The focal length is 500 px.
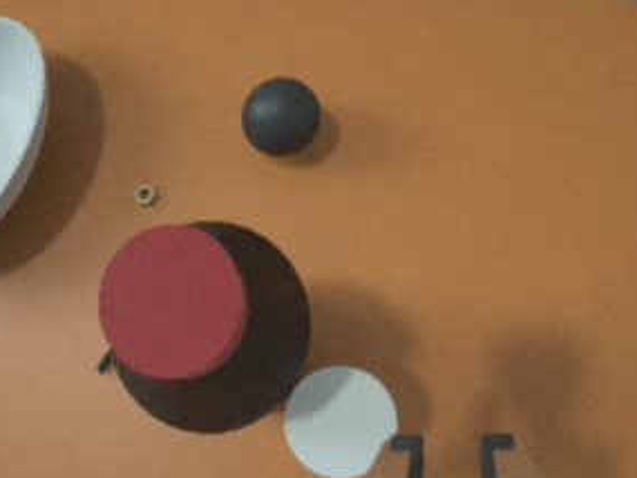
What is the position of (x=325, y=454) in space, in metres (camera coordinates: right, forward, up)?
(0.000, 0.165, -0.074)

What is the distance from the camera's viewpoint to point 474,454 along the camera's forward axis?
225 millimetres

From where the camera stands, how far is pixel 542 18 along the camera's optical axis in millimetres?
304

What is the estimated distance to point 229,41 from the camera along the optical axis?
0.925 feet

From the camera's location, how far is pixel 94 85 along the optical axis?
0.271m

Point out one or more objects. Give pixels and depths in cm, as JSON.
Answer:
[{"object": "bottle", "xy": [195, 318], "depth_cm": 9.5}, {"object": "nut", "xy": [141, 190], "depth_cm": 25.1}, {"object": "cylinder", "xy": [338, 421], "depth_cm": 16.8}, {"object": "ball", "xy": [280, 117], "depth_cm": 22.8}]

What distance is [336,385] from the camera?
0.563 feet

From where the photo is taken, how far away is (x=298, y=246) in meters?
0.250

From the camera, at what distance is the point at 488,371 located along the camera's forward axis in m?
0.237

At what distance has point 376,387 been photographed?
17.2cm
